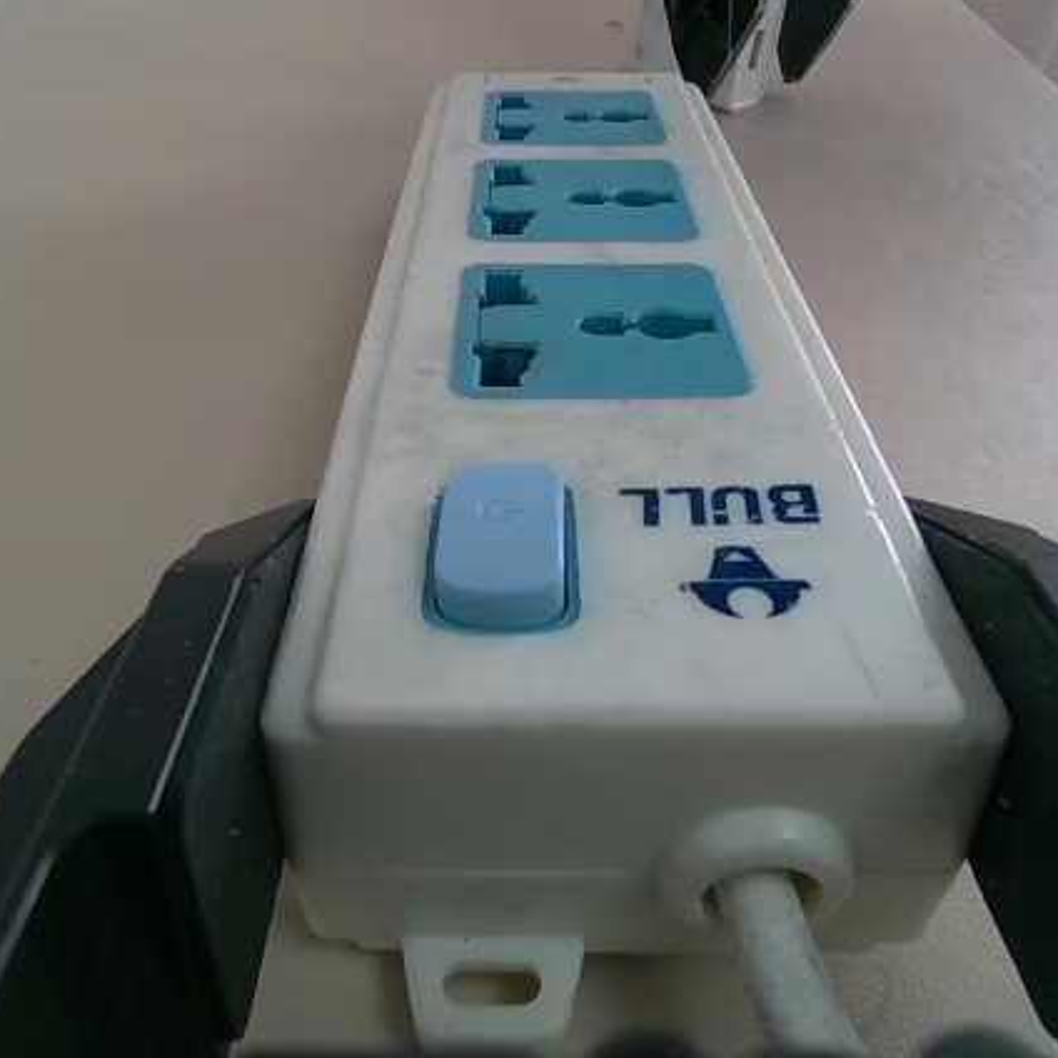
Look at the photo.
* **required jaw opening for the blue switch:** 0.4 inches
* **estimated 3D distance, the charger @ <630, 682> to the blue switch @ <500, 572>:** 0.5 inches
